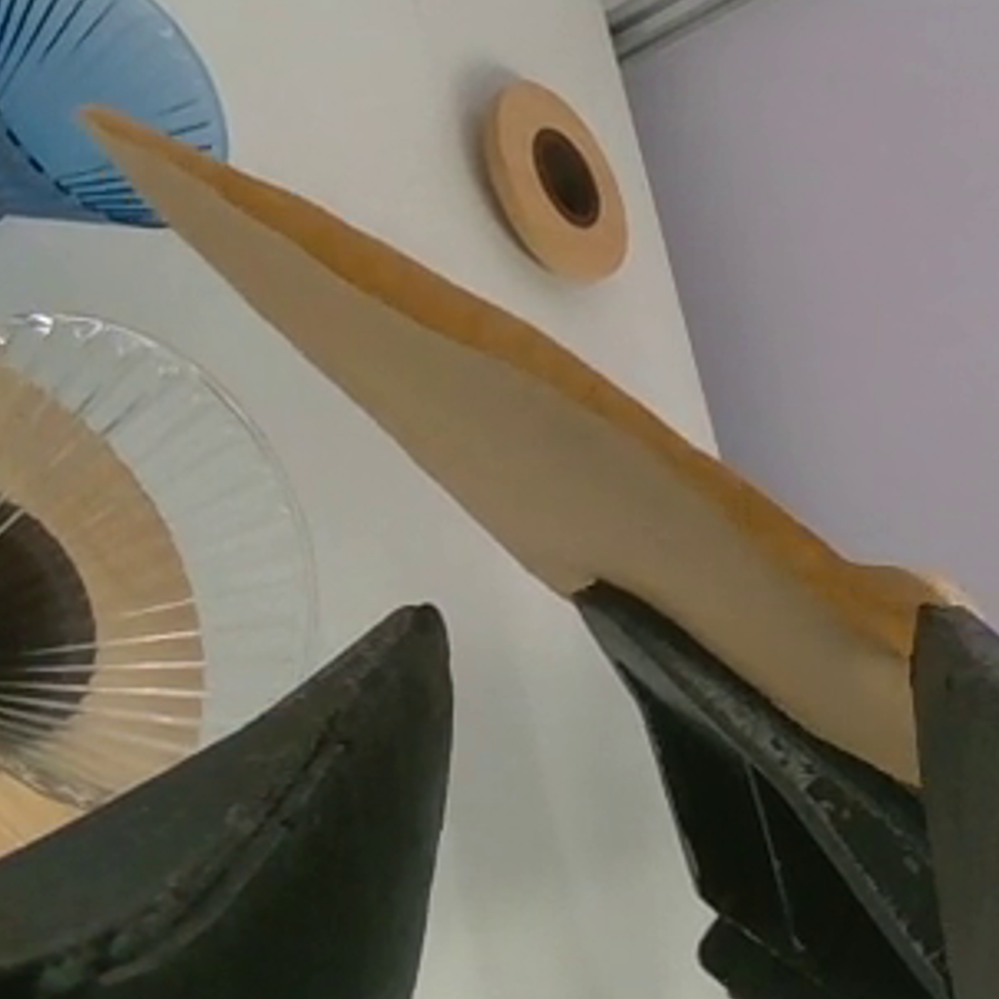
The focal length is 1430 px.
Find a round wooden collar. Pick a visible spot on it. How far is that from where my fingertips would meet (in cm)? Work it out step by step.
Where the fingertips would meet: pixel (680, 636), depth ~ 14.9 cm
Round wooden collar: pixel (557, 186), depth ~ 83.9 cm
Forward = object depth - fingertip depth = 83.9 - 14.9 = 69.0 cm
Right of the fingertips ~ -8.0 cm
Down from the fingertips ~ -18.2 cm
Distance = sqrt(forward**2 + right**2 + down**2) = sqrt(69.0**2 + (-8.0)**2 + (-18.2)**2) = 71.8 cm
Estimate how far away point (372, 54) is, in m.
0.739
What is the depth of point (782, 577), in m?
0.184
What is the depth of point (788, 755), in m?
0.213
